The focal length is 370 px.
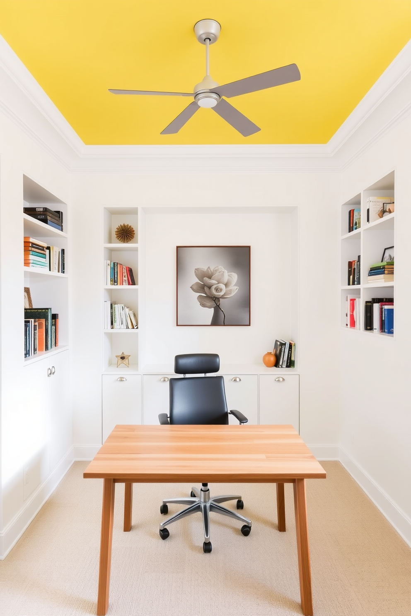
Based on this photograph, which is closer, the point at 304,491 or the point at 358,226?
the point at 304,491

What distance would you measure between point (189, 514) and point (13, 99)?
2.85 metres

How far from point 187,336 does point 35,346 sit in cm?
152

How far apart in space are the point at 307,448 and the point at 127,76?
2428 millimetres

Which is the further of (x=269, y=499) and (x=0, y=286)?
(x=269, y=499)

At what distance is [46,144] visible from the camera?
2.87 m

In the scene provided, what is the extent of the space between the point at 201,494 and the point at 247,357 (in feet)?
5.40

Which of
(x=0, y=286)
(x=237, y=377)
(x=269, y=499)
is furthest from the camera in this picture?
(x=237, y=377)

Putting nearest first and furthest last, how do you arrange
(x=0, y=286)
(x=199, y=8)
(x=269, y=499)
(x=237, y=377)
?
(x=199, y=8) < (x=0, y=286) < (x=269, y=499) < (x=237, y=377)

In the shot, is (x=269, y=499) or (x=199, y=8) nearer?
(x=199, y=8)

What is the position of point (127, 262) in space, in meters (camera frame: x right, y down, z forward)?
(-0.81, -0.47, 3.87)

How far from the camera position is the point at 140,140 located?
3.21 metres

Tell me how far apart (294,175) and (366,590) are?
3152 millimetres

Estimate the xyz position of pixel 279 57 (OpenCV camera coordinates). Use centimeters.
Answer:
(42, -142, 212)

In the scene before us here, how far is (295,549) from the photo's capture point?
229cm

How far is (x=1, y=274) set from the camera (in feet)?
7.32

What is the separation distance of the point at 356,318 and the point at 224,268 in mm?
1370

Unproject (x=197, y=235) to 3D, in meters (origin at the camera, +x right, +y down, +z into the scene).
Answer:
(-0.08, -0.75, 3.87)

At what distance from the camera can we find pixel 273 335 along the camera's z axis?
12.8ft

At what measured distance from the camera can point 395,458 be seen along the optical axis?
2.50 meters

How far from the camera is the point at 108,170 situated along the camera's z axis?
11.5ft

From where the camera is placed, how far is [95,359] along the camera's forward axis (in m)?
3.53

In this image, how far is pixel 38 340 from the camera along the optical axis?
9.70ft
